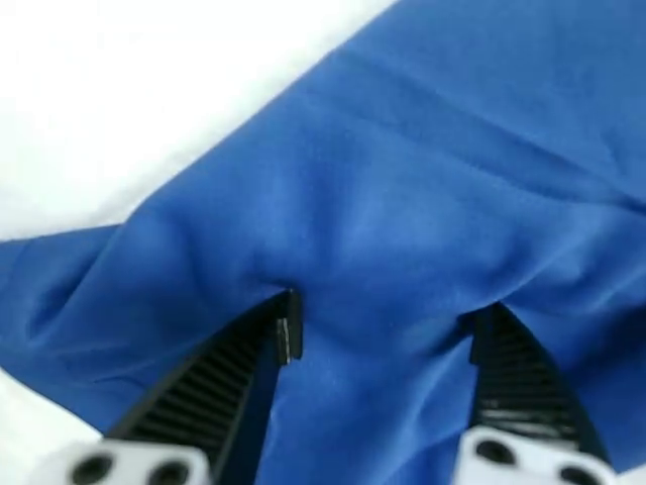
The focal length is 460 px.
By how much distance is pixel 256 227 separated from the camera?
0.364 feet

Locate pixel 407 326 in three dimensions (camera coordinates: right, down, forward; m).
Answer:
(0.026, 0.025, 0.125)

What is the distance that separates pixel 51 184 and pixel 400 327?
0.10m

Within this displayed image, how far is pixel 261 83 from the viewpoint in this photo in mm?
101

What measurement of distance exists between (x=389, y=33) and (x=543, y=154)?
0.04 metres

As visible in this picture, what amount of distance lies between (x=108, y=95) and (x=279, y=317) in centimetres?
6.4

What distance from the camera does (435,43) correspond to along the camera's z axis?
0.299 feet

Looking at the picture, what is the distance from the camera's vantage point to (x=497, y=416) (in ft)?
0.28

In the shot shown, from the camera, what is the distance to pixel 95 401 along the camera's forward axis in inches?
5.25

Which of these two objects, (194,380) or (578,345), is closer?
(194,380)

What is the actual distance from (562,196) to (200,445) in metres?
0.09

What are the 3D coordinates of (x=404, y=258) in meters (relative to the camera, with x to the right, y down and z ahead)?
(0.023, 0.005, 0.114)

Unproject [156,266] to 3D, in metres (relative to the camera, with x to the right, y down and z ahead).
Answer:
(-0.038, 0.007, 0.114)

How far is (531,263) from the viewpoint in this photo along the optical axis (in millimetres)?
111

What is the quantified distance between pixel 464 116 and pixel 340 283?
0.05 m

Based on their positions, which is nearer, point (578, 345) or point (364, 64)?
point (364, 64)

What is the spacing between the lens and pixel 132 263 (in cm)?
11.2

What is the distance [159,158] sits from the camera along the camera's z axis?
0.11 m

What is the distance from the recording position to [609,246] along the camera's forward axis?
0.11 meters

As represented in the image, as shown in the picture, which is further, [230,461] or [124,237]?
[124,237]

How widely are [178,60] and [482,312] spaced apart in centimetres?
9.3
